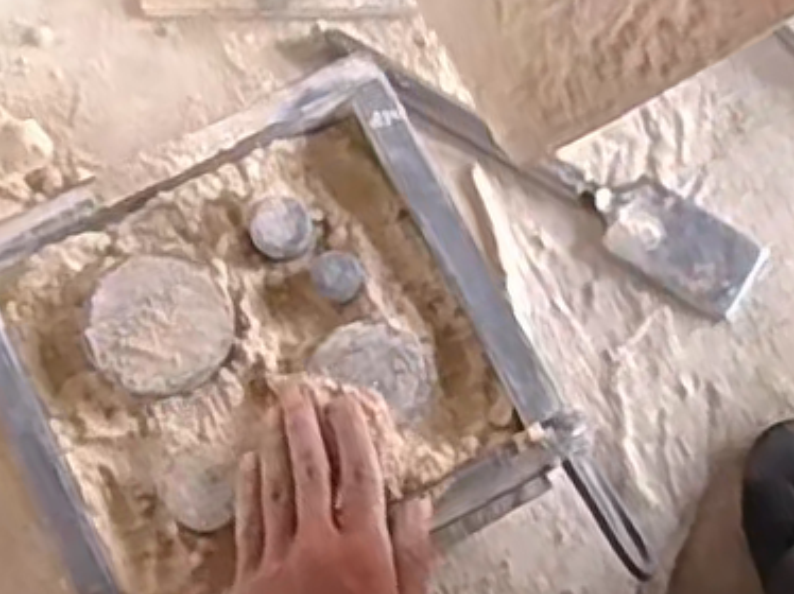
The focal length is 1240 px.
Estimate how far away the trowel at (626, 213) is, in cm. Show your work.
Edge pixels: (326, 38), (749, 291)
Real span: about 30.6 cm
Apparent span = sqrt((749 - 326)^2 + (291 - 38)^2) = 493 px
Distance from the camera = focal length * real span / apparent span = 1240 * 30.6 / 493 = 77.0 cm
